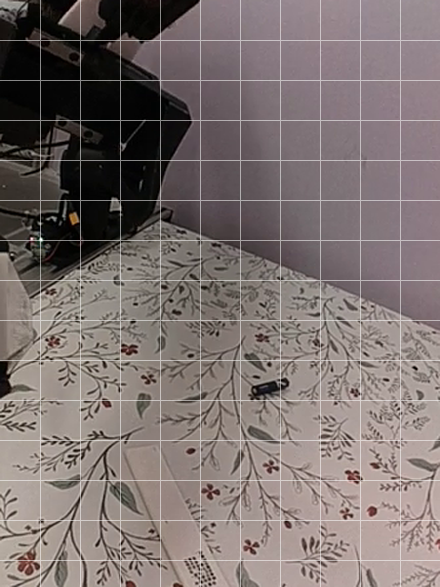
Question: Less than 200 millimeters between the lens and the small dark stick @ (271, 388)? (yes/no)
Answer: no

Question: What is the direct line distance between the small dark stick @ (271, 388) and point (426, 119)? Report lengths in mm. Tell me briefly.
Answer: Around 490 millimeters.

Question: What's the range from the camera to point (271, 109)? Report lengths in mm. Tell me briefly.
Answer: Roughly 694 millimeters from the viewpoint.

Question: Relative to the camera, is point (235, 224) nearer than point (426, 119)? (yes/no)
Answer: no

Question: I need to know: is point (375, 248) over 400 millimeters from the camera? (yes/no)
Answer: yes

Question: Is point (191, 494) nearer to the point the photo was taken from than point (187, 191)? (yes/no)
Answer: yes

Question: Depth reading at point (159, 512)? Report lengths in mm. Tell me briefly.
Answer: 294 millimeters, roughly.

